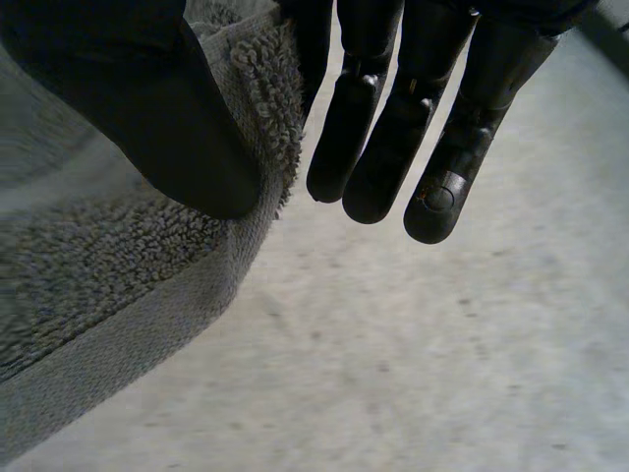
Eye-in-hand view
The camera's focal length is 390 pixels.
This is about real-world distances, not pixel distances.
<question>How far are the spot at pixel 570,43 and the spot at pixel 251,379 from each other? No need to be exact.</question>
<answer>around 124 cm</answer>
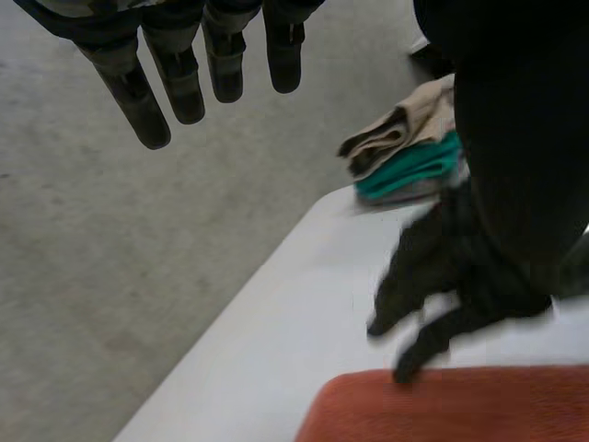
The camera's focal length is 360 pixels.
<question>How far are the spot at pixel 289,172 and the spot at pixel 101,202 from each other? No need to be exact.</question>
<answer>around 48 cm</answer>
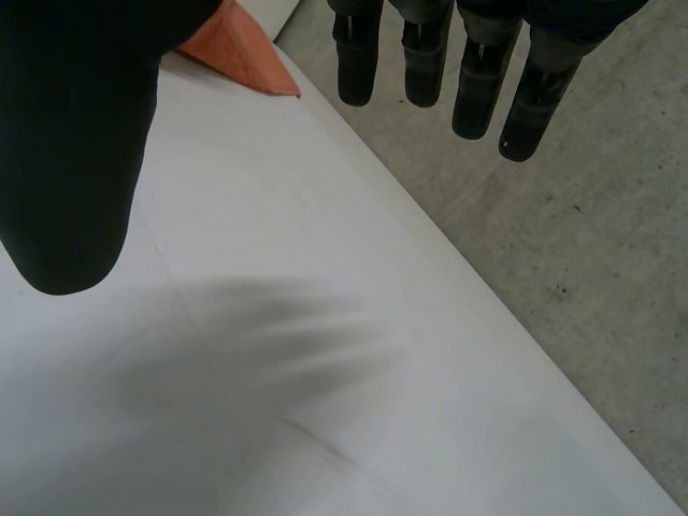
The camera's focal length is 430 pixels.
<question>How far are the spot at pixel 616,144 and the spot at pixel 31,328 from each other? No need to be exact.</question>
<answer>around 66 cm</answer>
